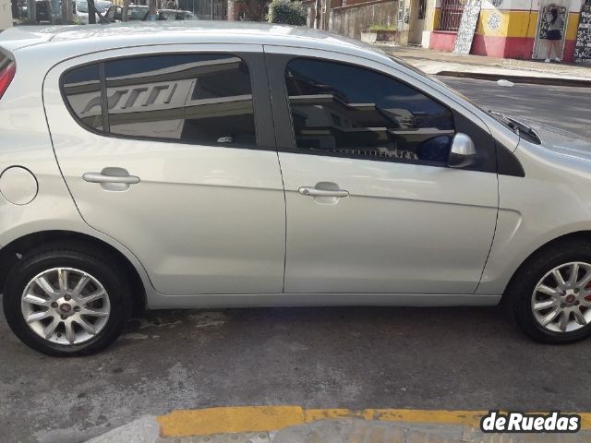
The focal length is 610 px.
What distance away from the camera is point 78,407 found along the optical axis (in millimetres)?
2992

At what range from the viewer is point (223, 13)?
124 ft

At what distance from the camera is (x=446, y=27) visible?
2434 cm

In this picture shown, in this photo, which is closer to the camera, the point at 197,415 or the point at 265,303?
the point at 197,415

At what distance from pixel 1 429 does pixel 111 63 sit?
1850 millimetres

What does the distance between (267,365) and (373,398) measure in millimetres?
622

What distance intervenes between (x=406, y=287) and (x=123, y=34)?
2099 mm

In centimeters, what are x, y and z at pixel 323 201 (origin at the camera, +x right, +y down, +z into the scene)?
(15, -10, 322)

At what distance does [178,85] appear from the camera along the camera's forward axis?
3.20 metres

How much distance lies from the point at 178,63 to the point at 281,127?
2.09 ft

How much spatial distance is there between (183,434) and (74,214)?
122 cm

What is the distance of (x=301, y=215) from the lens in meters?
3.23

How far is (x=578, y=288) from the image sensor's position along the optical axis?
3.51 metres

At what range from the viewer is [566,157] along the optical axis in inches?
136

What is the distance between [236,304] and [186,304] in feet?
0.93

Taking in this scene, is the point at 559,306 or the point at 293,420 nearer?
the point at 293,420

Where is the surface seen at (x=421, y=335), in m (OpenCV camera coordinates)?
(0.77, 0.70, 3.76)

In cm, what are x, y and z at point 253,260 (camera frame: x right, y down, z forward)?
(-23, 21, 332)

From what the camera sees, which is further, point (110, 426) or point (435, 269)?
point (435, 269)

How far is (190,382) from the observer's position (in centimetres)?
321

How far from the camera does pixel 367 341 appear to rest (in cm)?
365
